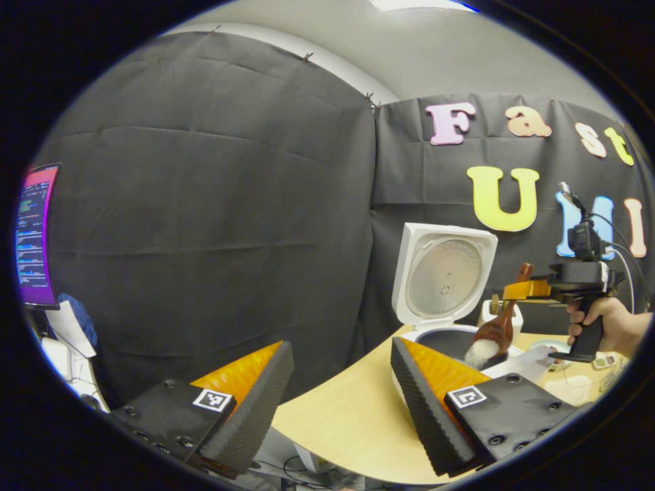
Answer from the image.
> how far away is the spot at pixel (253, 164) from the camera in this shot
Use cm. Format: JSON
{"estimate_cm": 70}
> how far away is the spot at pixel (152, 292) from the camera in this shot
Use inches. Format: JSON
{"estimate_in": 19}
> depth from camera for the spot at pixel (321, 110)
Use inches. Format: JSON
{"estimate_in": 37}
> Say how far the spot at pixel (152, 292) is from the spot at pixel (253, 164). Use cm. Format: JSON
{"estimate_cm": 59}
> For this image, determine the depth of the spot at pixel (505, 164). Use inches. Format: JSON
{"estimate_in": 28}
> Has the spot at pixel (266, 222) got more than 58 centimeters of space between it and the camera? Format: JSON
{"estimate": true}
